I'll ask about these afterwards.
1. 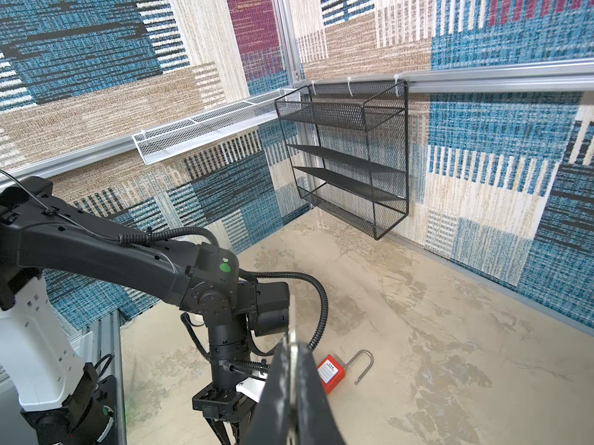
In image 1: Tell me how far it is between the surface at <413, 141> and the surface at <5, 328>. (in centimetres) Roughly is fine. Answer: 74 cm.
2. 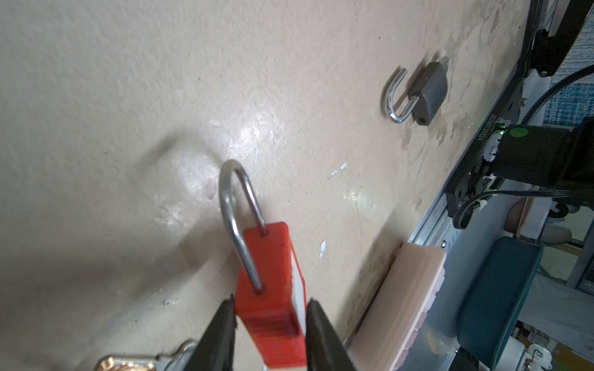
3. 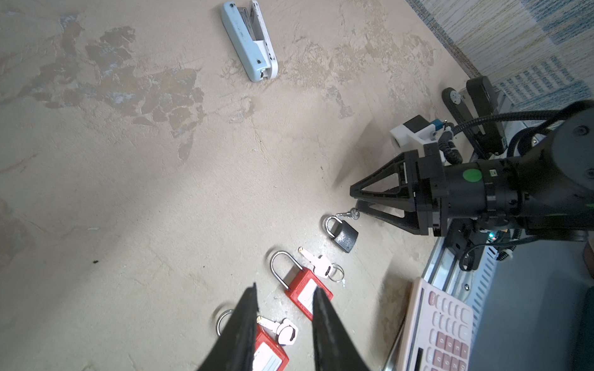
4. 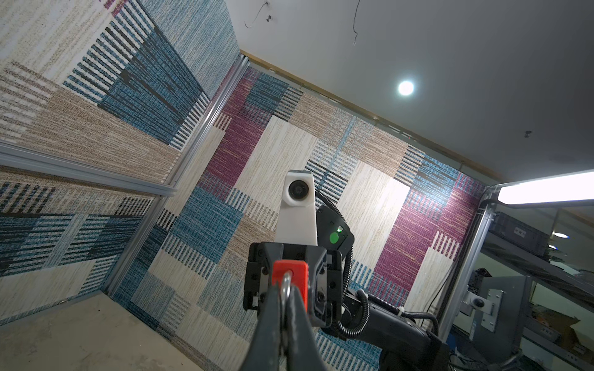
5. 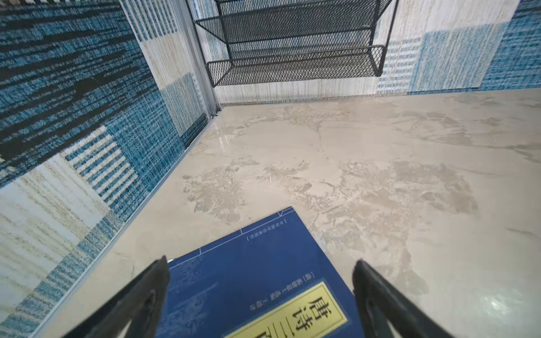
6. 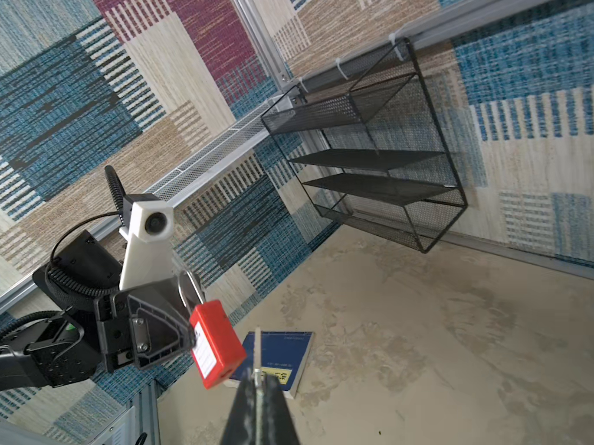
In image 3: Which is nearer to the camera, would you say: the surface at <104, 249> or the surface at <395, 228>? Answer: The surface at <104, 249>.
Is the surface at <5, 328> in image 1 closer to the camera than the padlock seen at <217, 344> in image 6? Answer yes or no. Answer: No.
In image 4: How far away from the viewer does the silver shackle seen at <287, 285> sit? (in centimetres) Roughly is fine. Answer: 9 cm.
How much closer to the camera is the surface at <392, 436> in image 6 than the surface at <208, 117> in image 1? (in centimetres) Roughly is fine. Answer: 25 cm.
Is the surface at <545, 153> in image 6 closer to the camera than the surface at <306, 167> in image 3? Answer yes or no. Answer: No.
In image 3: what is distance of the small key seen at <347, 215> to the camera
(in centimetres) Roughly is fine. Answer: 31 cm.
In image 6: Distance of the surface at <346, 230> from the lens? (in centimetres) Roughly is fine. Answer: 86 cm.
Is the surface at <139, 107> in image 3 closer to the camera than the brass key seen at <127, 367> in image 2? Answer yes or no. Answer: No.
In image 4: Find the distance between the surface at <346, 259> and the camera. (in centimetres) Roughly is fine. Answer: 31 cm.
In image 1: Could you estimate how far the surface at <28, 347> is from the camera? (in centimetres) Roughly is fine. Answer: 31 cm.
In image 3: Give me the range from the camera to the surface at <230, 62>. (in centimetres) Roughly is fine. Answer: 29 cm.
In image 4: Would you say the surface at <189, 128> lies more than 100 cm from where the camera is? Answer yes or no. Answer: No.
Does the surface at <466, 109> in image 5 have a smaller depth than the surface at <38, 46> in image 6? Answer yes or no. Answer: Yes.
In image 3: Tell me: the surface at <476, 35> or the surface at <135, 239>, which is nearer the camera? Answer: The surface at <135, 239>.
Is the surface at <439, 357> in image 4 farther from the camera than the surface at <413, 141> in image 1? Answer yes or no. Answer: No.
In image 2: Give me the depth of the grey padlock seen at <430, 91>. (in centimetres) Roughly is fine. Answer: 18 cm.
